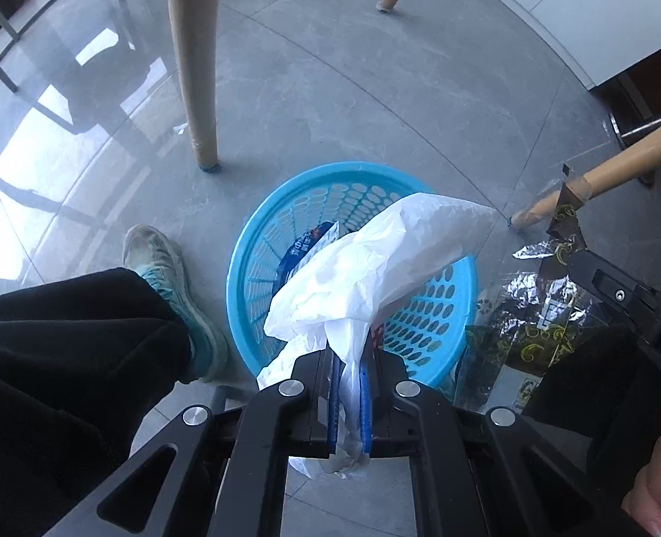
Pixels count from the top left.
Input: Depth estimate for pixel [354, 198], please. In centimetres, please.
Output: Approximately 37.2cm.
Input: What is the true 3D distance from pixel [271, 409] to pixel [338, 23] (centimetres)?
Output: 81.3cm
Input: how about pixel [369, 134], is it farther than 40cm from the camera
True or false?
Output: True
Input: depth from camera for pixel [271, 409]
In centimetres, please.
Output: Maybe 7.2cm.
